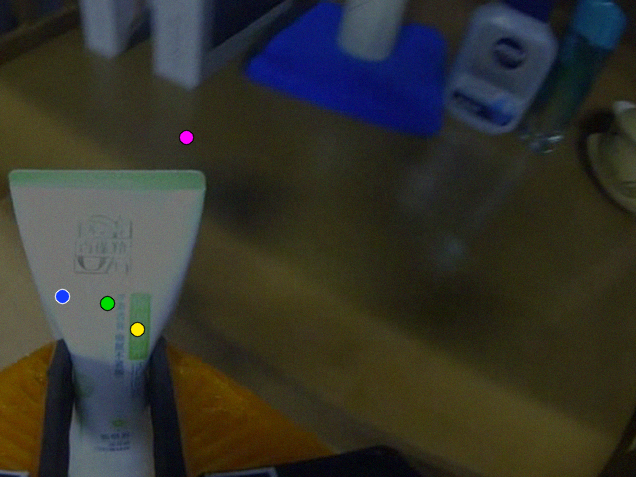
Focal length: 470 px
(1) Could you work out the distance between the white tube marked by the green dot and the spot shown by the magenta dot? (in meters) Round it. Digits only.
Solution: 0.19
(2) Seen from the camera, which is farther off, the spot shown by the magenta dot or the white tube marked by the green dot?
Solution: spot shown by the magenta dot
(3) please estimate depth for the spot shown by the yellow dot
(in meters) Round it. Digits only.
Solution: 0.12
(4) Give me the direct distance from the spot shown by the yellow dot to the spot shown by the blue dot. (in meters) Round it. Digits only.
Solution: 0.02
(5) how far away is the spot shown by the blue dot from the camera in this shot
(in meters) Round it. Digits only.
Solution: 0.11
